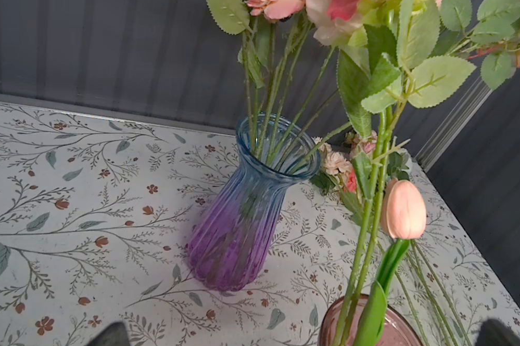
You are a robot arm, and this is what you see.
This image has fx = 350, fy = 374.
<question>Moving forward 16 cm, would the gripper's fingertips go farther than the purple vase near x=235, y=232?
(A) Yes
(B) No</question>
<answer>(B) No</answer>
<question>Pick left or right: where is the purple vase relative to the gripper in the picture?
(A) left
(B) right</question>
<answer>(A) left</answer>
